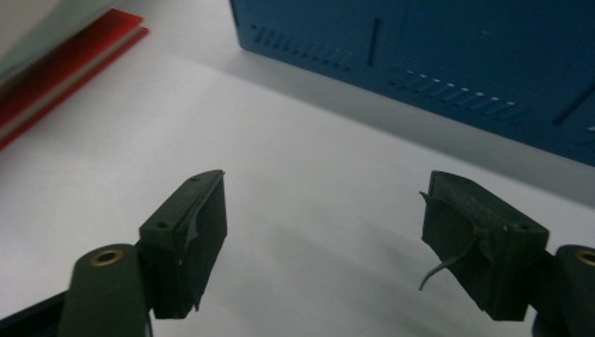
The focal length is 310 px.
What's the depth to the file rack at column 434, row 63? 13.3 centimetres
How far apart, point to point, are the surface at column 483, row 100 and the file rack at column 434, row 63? 2.7 centimetres
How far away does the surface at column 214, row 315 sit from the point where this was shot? 11.2 centimetres
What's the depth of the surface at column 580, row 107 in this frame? 11.7 centimetres
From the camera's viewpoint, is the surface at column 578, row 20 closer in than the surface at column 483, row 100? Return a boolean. true
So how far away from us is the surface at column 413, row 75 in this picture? 14.3 centimetres
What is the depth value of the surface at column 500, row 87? 12.7 centimetres
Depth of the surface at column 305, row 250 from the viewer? 12.2 centimetres
